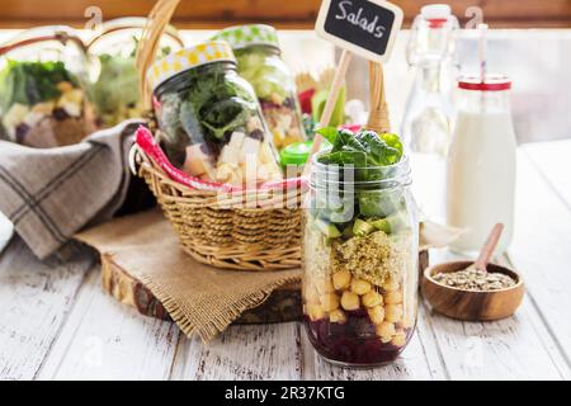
The vector from the jar with spinach leaves seen at (360, 250) to the glass milk bottle seen at (482, 164) has a length of 0.28 m.
Between the jar with spinach leaves seen at (360, 250) and point (251, 118), the one lying at greater depth is point (251, 118).
The camera is separated from the burlap cloth seen at (194, 278) by 1.28 m.
The distance from the camera to the wooden skewer seen at (331, 98) is 1.27 m.
